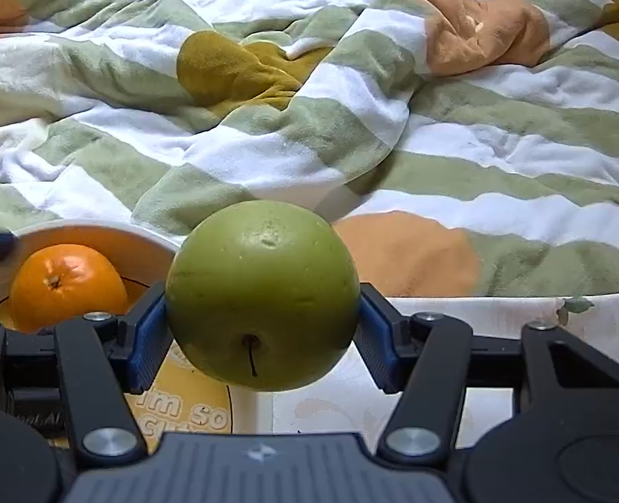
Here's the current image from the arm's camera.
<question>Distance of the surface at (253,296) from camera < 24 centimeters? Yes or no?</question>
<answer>Yes.</answer>
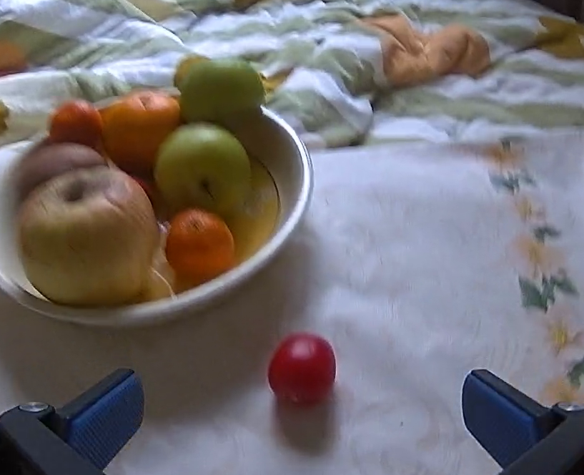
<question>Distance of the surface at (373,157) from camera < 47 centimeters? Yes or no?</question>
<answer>Yes.</answer>
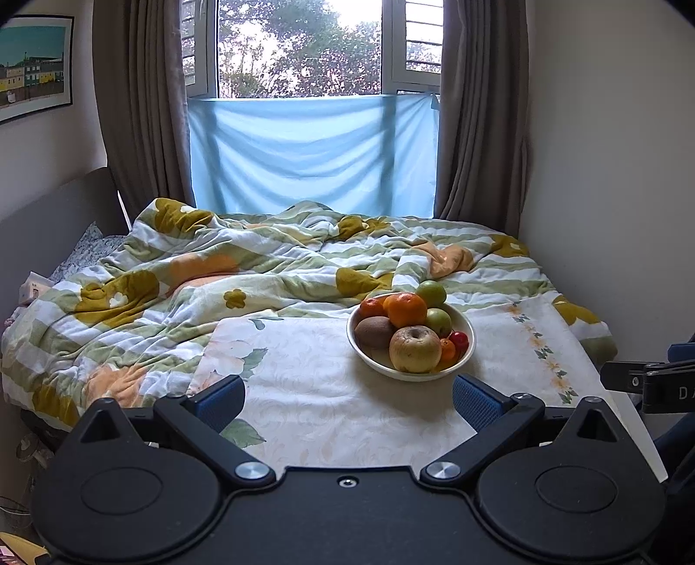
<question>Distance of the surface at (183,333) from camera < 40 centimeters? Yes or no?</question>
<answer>No.</answer>
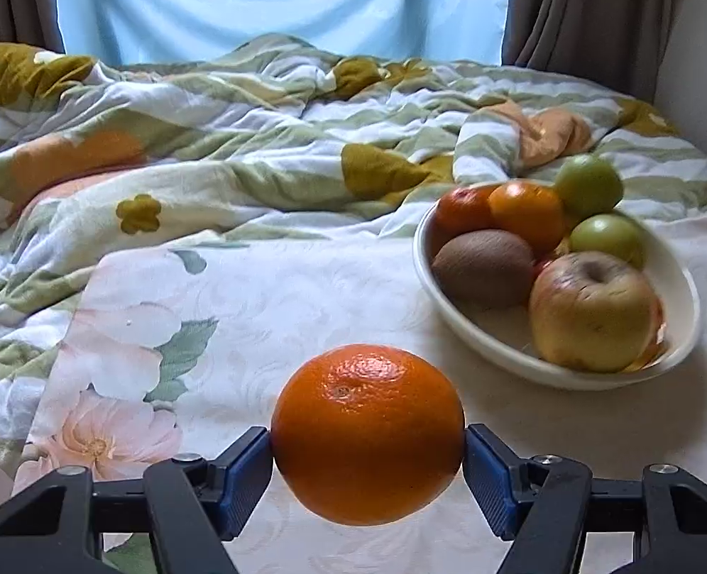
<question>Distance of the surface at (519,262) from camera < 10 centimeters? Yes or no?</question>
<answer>No.</answer>
